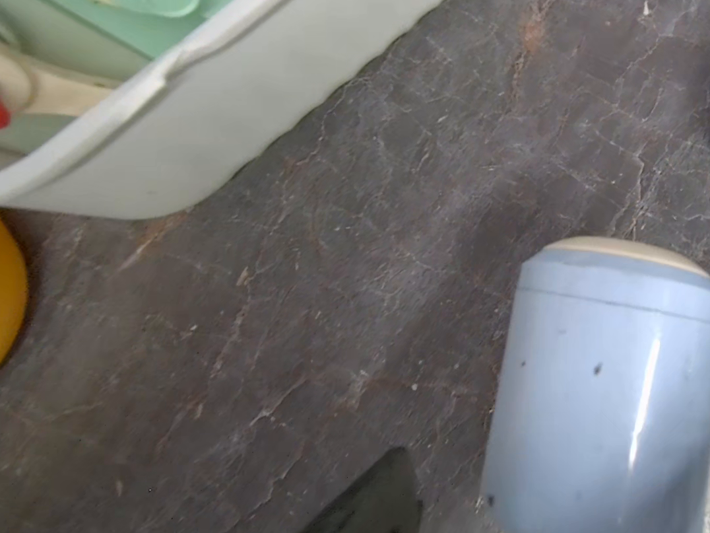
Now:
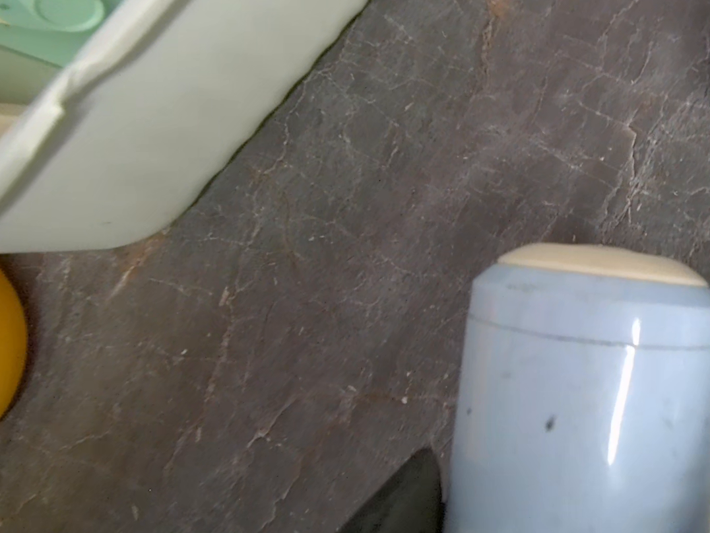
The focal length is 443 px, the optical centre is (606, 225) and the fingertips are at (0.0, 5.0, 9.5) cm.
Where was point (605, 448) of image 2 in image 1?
[640, 391]
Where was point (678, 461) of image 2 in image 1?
[692, 410]
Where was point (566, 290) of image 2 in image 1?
[614, 267]
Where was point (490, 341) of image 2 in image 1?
[546, 306]
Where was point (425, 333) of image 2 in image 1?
[440, 325]
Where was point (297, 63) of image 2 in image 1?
[349, 68]
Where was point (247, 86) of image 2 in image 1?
[304, 83]
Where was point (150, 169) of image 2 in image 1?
[203, 146]
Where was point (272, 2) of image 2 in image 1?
[348, 14]
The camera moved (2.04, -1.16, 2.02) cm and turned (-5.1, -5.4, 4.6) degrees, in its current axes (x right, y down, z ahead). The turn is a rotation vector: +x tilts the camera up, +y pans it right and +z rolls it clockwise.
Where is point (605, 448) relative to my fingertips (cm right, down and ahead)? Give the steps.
In image 1: (640, 391)
Lens distortion: small
With the camera's turn undone = (640, 391) rotated by (5.1, 5.4, -4.6) degrees = (692, 344)
Parallax in y = 344 - 448 = -104 px
Pixels from centre = 344 - 225 = 119 px
Depth = (focal length * move down - pixels from centre * move ahead) / parallax = (443 * (-1.16) - 119 * 2.02) / (-104) = (-513.88 - 240.38) / (-104) = -754.26 / (-104) = 7.3 cm
Right of the camera ≈ 0.0 cm
Down from the camera ≈ 3.4 cm
Offset = (right, down, depth) - fingertips = (0.0, 3.4, 7.3) - (0.0, 5.0, 9.5) = (0.0, -1.6, -2.2) cm
Would the fingertips close on that exact spot? no
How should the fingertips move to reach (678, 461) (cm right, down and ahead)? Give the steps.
In image 1: (692, 410)
Lens distortion: small
With the camera's turn undone = (692, 410) rotated by (5.1, 5.4, -4.6) degrees = (746, 360)
Parallax in y = 360 - 461 = -101 px
Pixels from centre = 360 - 225 = 135 px
Depth = (focal length * move down - pixels from centre * move ahead) / parallax = (443 * (-1.16) - 135 * 2.02) / (-101) = (-513.88 - 272.7) / (-101) = -786.58 / (-101) = 7.8 cm
Right of the camera ≈ 1.3 cm
Down from the camera ≈ 3.9 cm
Offset = (right, down, depth) - fingertips = (1.3, 3.9, 7.8) - (0.0, 5.0, 9.5) = (1.3, -1.1, -1.7) cm
Would the fingertips close on that exact spot? no
